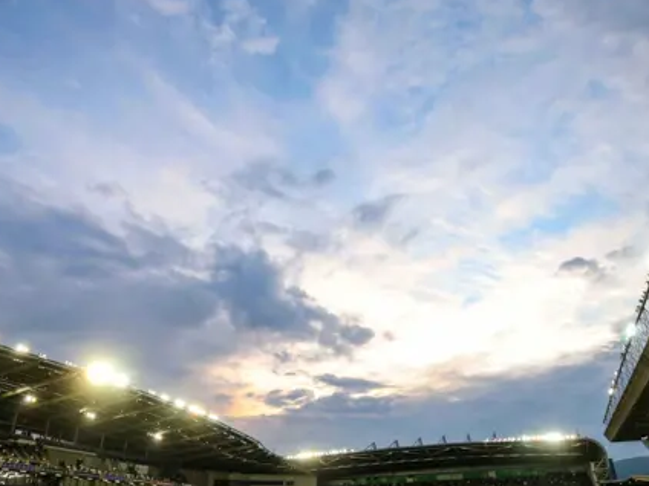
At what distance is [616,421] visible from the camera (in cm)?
5111

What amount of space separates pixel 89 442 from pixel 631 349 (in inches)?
2514

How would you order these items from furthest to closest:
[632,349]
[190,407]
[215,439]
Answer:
[215,439] > [190,407] > [632,349]

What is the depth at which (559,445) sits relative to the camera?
2877 inches

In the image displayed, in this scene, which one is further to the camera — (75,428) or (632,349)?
(75,428)

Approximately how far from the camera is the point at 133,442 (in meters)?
73.8

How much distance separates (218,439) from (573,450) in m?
49.1

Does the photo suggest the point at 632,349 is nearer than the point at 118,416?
Yes

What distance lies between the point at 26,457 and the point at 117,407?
440 inches

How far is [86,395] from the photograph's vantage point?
5483cm

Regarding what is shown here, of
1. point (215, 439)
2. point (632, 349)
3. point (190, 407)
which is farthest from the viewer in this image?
point (215, 439)

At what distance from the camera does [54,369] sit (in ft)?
155

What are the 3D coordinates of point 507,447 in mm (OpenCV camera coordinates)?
(25452, 28509, 74017)

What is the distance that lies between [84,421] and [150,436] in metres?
9.91

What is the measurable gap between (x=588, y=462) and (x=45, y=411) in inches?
2890

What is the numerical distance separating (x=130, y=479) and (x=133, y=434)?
5729mm

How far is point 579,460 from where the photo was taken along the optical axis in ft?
254

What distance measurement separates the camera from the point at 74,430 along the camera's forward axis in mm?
66751

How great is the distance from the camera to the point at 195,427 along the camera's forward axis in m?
66.0

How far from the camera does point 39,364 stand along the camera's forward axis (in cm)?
4592

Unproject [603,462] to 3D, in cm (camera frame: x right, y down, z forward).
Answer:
(3847, 3031, 7332)

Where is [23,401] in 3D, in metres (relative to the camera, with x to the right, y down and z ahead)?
(-32.51, 17.10, 56.81)
